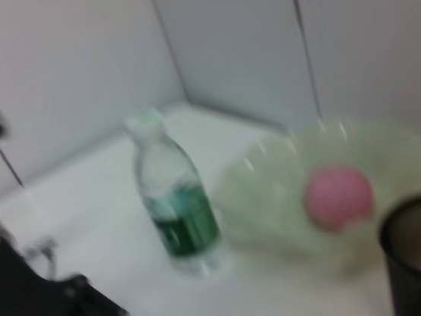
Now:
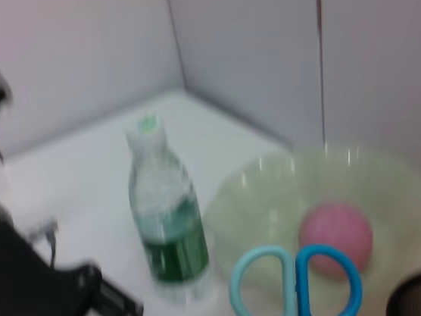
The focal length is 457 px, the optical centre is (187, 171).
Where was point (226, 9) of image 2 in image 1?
out of view
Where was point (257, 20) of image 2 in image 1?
out of view
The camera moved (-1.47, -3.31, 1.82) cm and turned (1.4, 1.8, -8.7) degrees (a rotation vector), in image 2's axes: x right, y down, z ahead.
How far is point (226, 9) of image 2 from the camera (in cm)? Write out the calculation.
Match in image 1: out of view, so can't triangulate
Estimated depth ≈ 72.4 cm
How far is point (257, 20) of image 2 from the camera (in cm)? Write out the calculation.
Match in image 1: out of view, so can't triangulate
Estimated depth ≈ 66.5 cm
